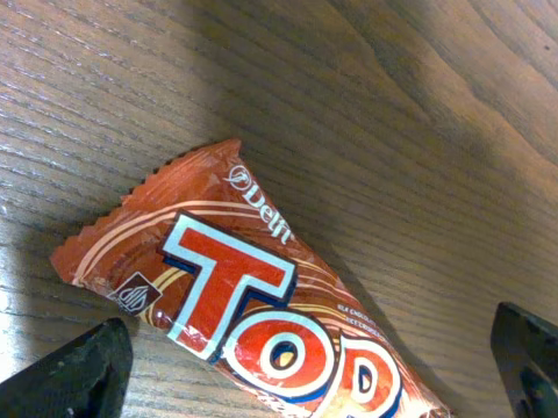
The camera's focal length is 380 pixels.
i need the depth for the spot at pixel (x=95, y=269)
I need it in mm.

93 millimetres.

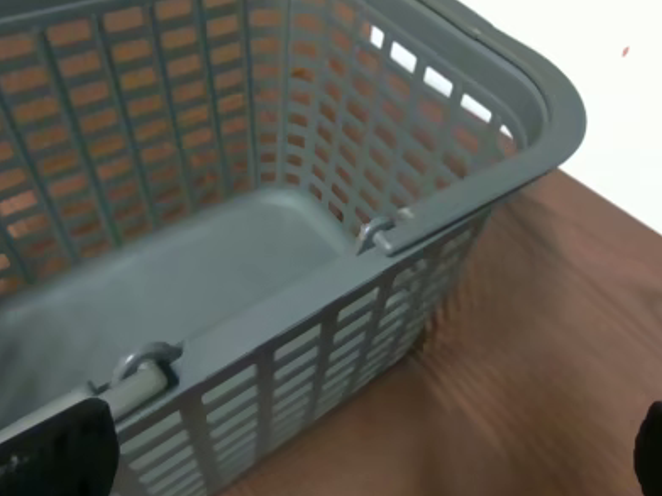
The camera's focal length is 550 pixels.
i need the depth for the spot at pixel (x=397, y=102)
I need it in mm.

404 millimetres.

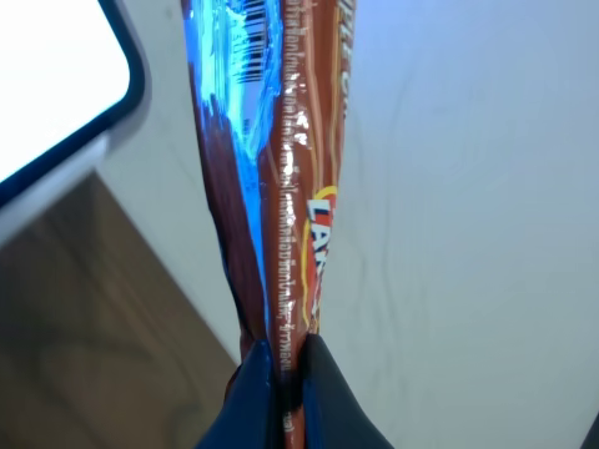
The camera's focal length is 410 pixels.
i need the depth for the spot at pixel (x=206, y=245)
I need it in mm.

295 millimetres.

